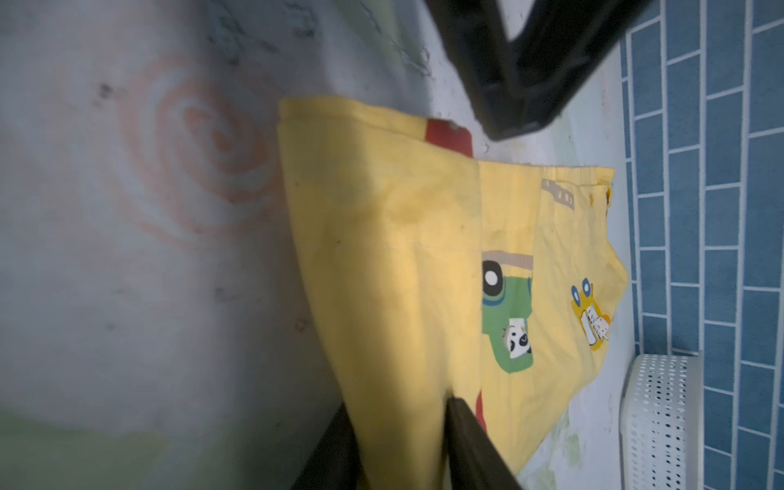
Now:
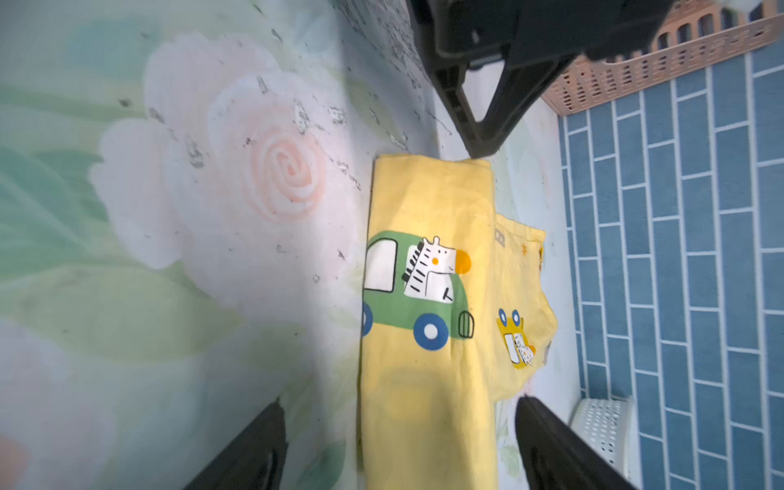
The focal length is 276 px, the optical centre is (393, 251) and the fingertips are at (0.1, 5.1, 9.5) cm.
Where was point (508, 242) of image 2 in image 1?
[577, 199]
